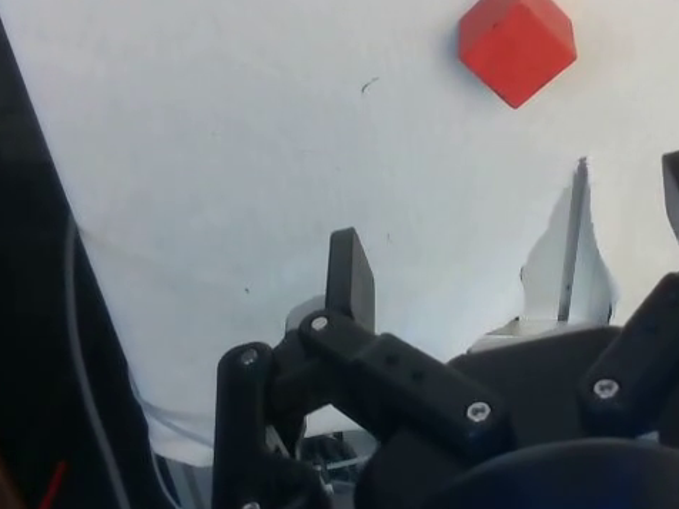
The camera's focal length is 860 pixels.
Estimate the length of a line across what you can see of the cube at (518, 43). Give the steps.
True span ≈ 6.9 cm
Opposite edges: (478, 0), (553, 79)
Apparent span = √((553 - 478)² + (79 - 0)²) = 109 px
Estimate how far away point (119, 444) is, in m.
1.050
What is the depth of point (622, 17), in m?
0.534
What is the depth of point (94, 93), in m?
0.599
